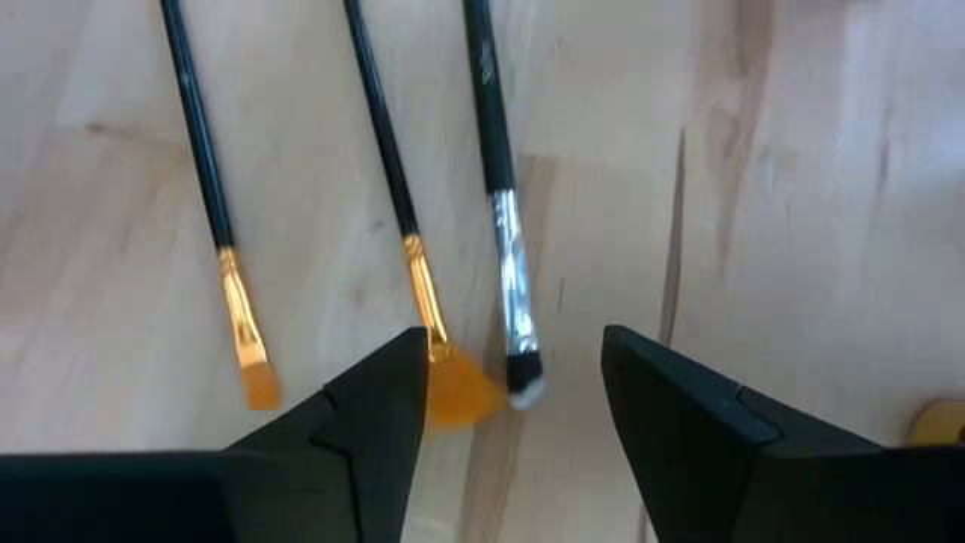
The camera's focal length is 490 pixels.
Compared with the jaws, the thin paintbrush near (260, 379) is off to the left.
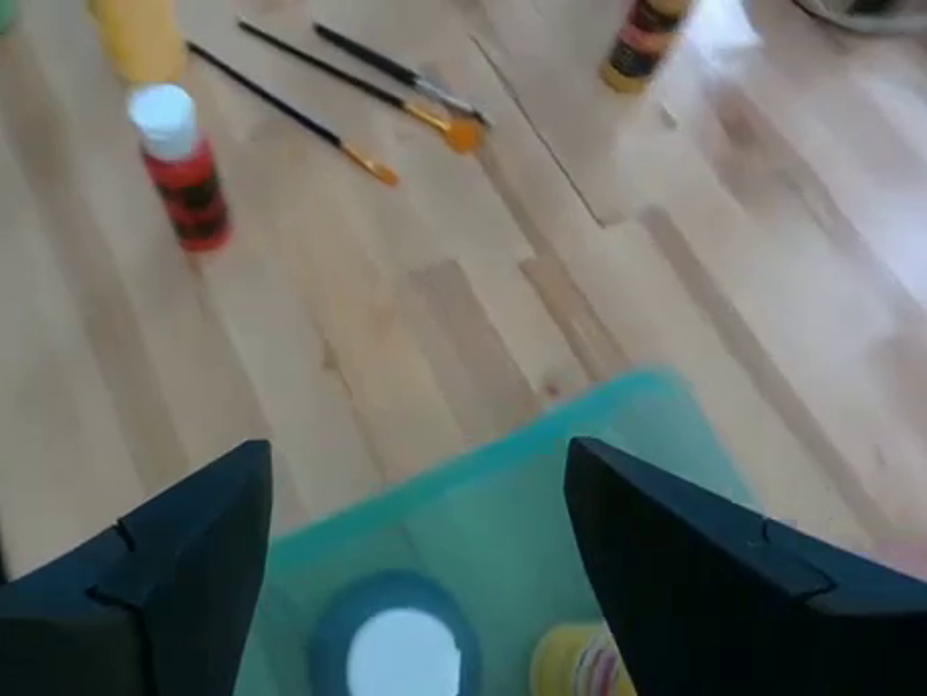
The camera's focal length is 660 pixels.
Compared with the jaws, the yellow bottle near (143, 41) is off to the left.
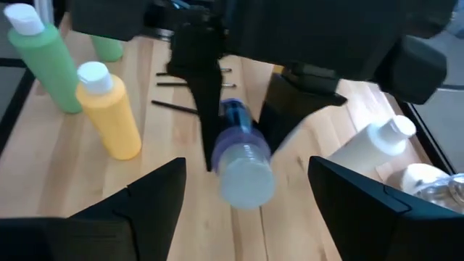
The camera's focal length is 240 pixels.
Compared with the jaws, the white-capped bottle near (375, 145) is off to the right.
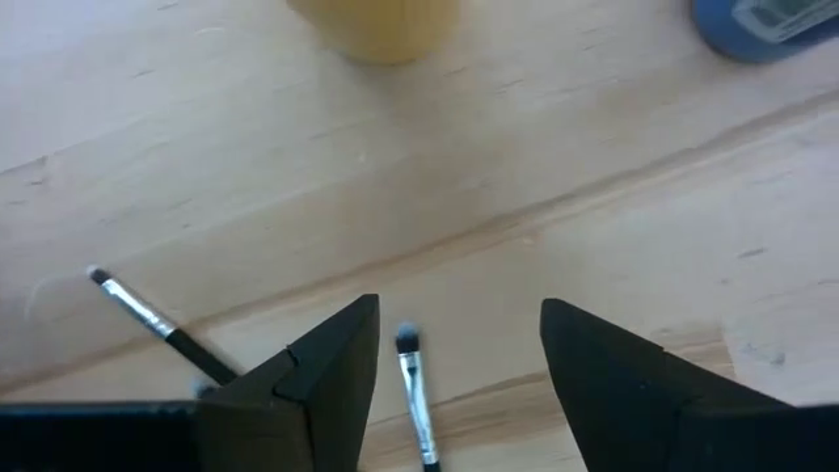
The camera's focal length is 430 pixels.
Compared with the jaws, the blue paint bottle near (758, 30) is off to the right.
